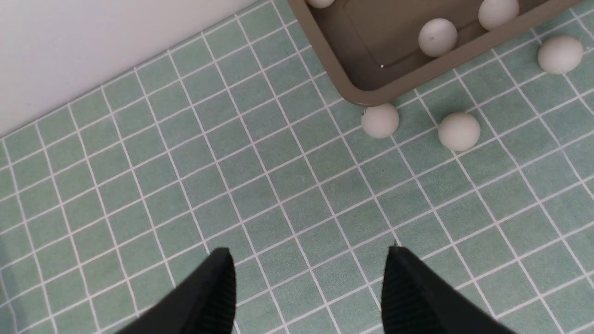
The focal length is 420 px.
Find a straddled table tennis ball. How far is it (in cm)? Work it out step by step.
Pixel: (458, 129)
Opposite edges: (438, 131), (480, 131)
Apparent span = 480 - 438 = 42 px
True span ≈ 4.0 cm
Depth = focal length · true span / apparent span = 420 · 4.0 / 42 = 40.0 cm
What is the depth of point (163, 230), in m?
0.479
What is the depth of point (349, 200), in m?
0.455
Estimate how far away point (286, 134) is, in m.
0.484
